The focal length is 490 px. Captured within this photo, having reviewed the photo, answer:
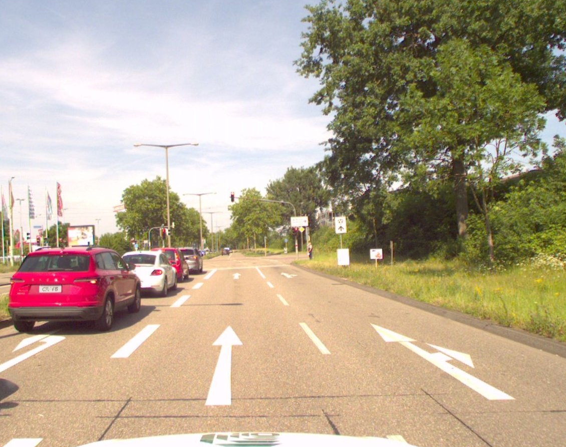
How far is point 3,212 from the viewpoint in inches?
2682

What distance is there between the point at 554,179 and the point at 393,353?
886 inches

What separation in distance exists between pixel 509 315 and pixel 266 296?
7.75 meters

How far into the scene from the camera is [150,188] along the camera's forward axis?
3018 inches

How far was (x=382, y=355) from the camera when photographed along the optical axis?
22.4 feet

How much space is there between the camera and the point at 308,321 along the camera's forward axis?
9.87 meters

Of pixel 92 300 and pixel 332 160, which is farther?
pixel 332 160

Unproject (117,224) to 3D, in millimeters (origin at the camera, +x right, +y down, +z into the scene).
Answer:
(-27150, 139, 76602)

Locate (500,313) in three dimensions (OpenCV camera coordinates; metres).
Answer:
(3.79, 1.59, 9.01)

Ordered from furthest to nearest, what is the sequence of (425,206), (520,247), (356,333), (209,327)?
(425,206) > (520,247) > (209,327) > (356,333)

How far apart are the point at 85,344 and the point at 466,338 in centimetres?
616

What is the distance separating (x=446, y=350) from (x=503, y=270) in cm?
1272

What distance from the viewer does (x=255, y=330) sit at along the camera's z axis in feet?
29.0

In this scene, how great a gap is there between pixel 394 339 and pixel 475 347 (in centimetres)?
120

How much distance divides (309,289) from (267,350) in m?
10.5

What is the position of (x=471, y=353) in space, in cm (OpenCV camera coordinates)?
(258, 179, 700)

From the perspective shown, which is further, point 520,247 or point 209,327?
point 520,247

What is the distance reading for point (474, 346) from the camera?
24.5ft

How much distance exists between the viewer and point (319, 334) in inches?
339

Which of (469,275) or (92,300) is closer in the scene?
(92,300)

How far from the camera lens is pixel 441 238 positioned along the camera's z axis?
3114 centimetres

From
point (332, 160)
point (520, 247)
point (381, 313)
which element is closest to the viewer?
point (381, 313)

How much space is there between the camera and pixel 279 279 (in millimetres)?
23221
